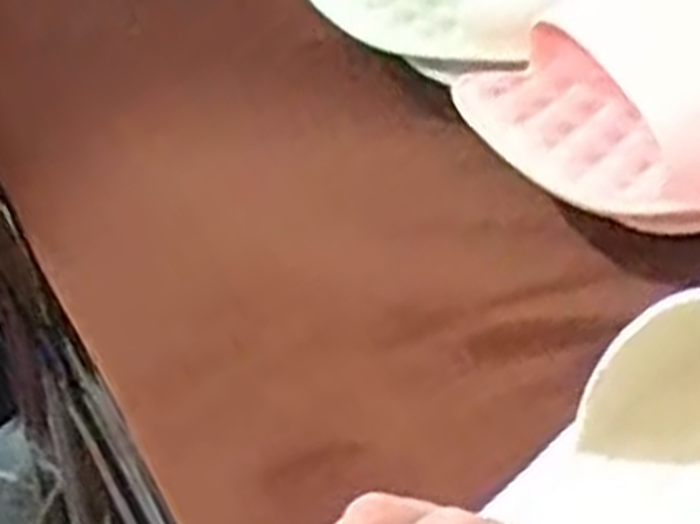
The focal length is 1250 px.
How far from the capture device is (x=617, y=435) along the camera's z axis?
1.117ft

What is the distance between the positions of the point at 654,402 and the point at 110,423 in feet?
1.928

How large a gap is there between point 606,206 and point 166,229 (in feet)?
1.288

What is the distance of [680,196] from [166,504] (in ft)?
2.058

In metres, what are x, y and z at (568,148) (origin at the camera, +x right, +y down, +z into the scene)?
(0.075, -0.039, 0.427)

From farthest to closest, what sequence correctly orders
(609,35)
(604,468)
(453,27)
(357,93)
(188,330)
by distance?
(188,330), (357,93), (453,27), (609,35), (604,468)

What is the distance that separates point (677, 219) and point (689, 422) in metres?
0.086

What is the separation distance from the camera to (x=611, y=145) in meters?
0.429

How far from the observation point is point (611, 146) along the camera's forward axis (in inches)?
16.81

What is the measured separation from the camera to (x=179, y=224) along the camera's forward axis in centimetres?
73.8

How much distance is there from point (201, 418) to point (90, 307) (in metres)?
0.151

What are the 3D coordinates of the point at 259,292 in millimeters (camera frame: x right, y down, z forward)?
(-57, 20, 799)

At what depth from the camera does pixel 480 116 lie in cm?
43.5

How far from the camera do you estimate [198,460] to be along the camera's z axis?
3.068 ft

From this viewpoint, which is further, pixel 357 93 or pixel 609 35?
pixel 357 93

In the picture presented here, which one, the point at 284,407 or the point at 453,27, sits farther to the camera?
the point at 284,407

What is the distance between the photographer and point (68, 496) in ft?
3.006

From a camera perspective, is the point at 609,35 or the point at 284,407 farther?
the point at 284,407

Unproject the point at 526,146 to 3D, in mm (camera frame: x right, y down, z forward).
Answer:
(60, -39, 426)

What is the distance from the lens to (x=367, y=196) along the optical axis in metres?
0.699

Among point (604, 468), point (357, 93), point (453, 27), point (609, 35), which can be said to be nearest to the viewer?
point (604, 468)

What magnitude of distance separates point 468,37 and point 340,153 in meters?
0.181

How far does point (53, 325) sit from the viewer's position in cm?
82.9
